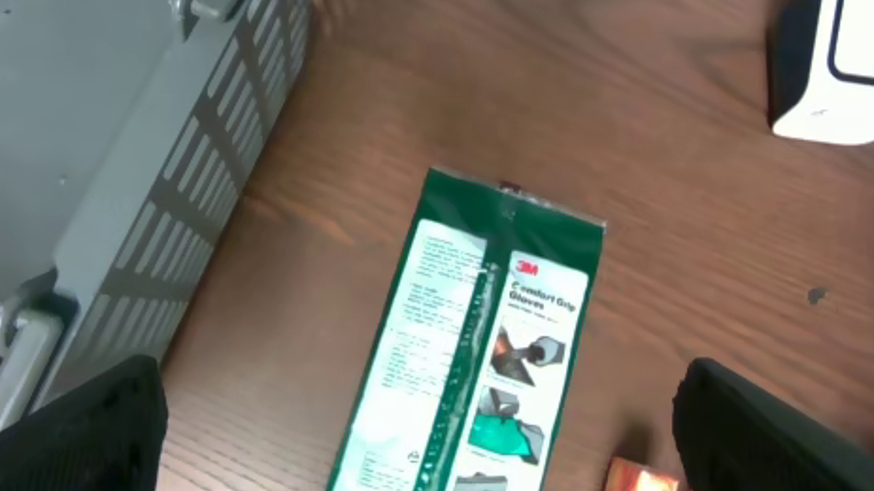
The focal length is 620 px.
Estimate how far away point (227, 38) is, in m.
0.195
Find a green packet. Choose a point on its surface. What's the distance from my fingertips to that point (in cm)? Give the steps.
Where the fingertips would meet: at (409, 391), depth ~ 9.5 cm
Green packet: at (452, 435), depth ~ 40.3 cm
Forward = object depth - fingertip depth = 40.3 - 9.5 = 30.8 cm
Right of the fingertips ~ 2.5 cm
Down from the fingertips ~ 13.8 cm
Distance = sqrt(forward**2 + right**2 + down**2) = sqrt(30.8**2 + 2.5**2 + 13.8**2) = 33.8 cm
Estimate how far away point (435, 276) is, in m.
0.434
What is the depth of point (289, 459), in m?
0.401
